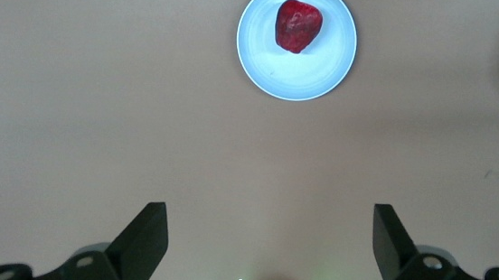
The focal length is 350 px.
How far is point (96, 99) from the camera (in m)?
0.651
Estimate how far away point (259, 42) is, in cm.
60.2
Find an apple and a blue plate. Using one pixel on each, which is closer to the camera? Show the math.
Apple: pixel (296, 25), depth ≈ 53.2 cm
Blue plate: pixel (298, 71), depth ≈ 61.0 cm
Depths: 53.2 < 61.0
Answer: apple
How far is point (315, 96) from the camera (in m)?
0.604
